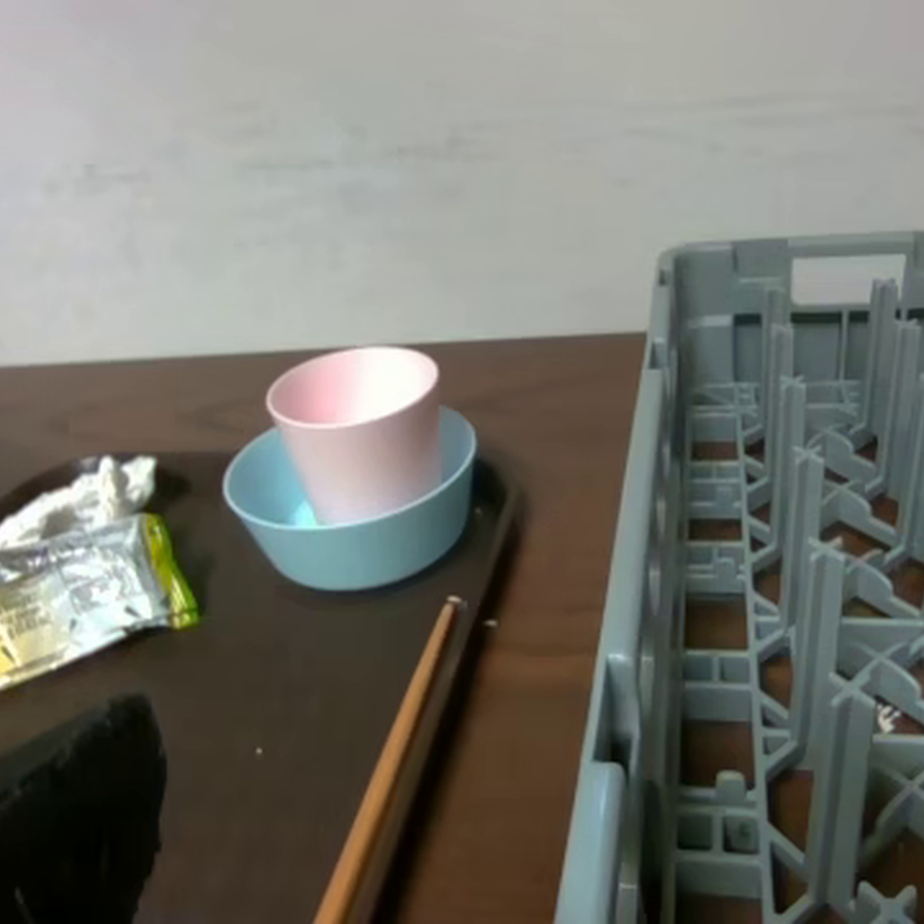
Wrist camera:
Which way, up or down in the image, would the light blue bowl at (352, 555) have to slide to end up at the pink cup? up
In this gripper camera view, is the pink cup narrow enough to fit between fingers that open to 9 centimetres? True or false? true
